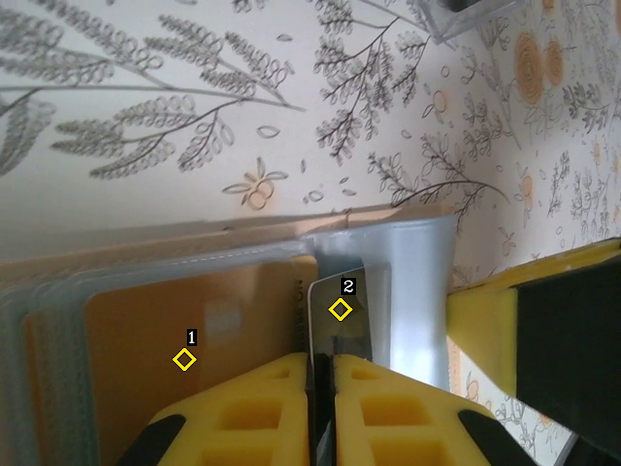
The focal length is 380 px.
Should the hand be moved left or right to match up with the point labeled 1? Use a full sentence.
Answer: Relative to my fingers, the point labeled 1 is on my left.
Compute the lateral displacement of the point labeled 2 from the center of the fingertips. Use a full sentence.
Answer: The sideways correction needed to align the end effector with the point labeled 2 is 0.6 centimeters right.
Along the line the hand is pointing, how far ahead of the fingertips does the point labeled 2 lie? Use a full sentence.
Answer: The fingertips would draw level with the point labeled 2 after a forward move of 1.7 centimeters.
